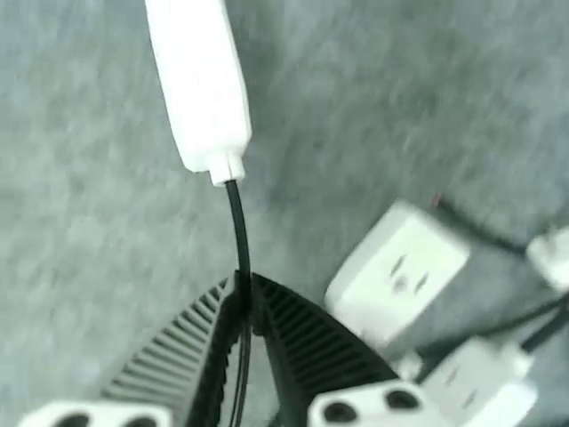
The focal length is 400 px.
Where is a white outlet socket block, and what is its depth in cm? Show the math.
Pixel: (410, 257)
Edges: (359, 245), (428, 304)
Apparent span = sqrt((428 - 359)^2 + (304 - 245)^2) = 91 px
True span ≈ 3.2 cm
Distance from the camera = focal length * true span / apparent span = 400 * 3.2 / 91 = 14.1 cm
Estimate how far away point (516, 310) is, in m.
0.174
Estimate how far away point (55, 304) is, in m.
0.153
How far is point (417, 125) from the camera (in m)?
0.149
